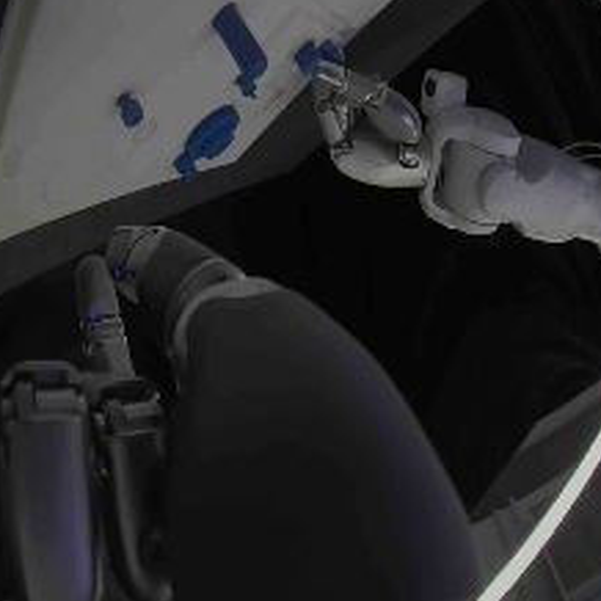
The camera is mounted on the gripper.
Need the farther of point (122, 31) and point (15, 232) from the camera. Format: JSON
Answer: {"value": "point (15, 232)"}
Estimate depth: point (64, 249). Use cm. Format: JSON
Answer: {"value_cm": 33}
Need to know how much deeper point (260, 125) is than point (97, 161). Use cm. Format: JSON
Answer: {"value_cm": 21}
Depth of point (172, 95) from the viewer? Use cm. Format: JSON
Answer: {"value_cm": 23}
